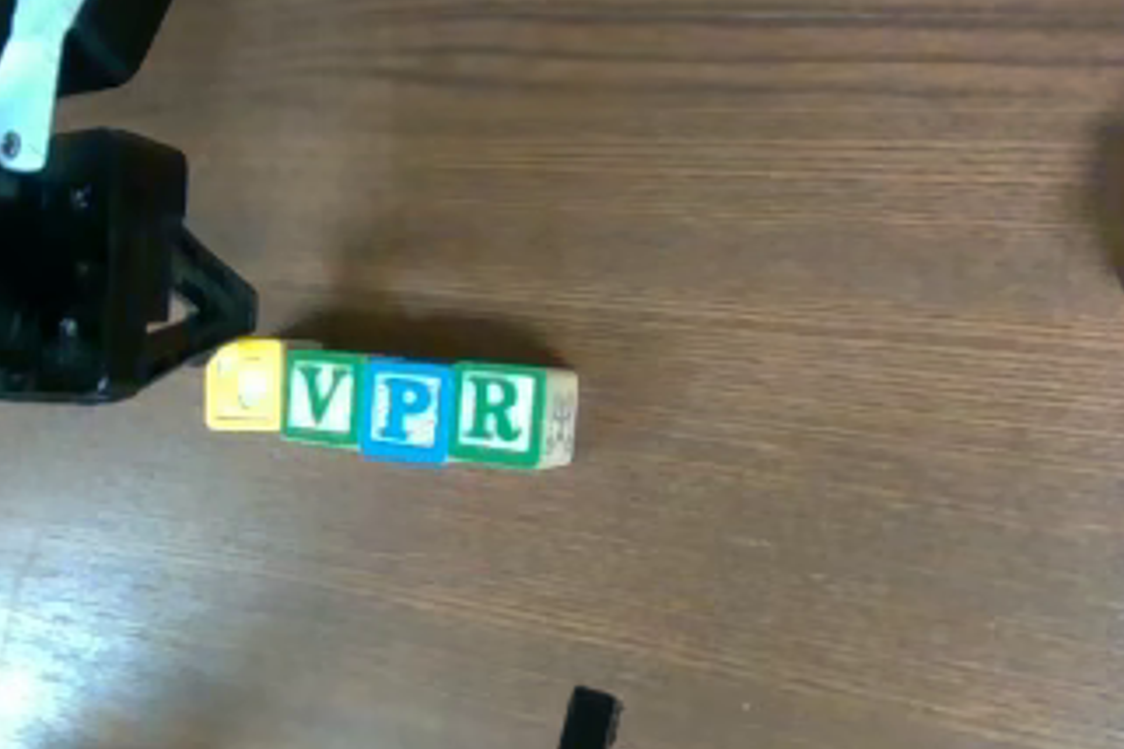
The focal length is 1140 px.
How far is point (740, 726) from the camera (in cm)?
34.2
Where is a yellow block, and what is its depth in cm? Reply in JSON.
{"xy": [250, 362], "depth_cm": 38.0}
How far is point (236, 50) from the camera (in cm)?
41.7
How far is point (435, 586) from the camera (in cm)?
38.6
